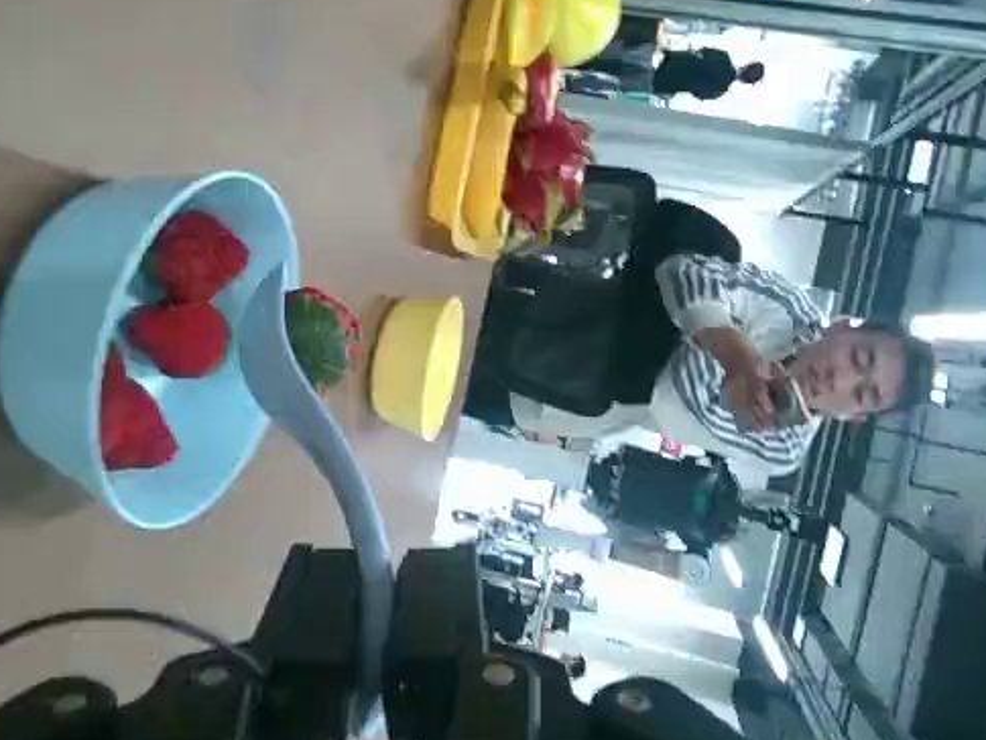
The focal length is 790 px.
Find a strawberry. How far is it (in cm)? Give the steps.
Location: (186, 338)
Opposite edges: (177, 303), (177, 377)
Apparent size = 377 - 303 = 74 px
Real size ≈ 2.7 cm
Depth = focal length · real size / apparent size = 790 · 2.7 / 74 = 28.8 cm
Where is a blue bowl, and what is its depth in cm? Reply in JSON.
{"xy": [76, 281], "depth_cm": 21.1}
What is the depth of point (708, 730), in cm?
9.5
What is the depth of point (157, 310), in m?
0.278
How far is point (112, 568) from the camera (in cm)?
31.7
